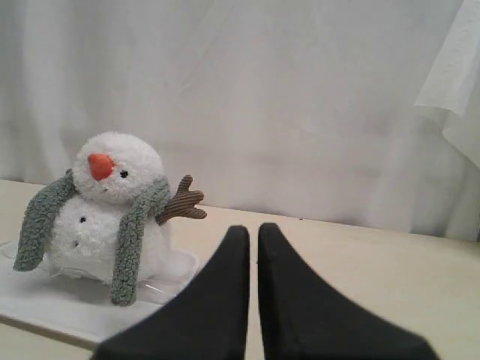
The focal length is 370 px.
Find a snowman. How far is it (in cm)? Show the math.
Pixel: (99, 225)
Opposite edges: (66, 274), (159, 155)
Apparent size = √((159 - 66)² + (274 - 155)²) = 151 px
Real size ≈ 17.8 cm
Depth = focal length × real size / apparent size = 370 × 17.8 / 151 = 43.6 cm
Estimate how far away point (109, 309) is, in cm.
43.9
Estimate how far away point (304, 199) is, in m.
0.745
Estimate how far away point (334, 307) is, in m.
0.068
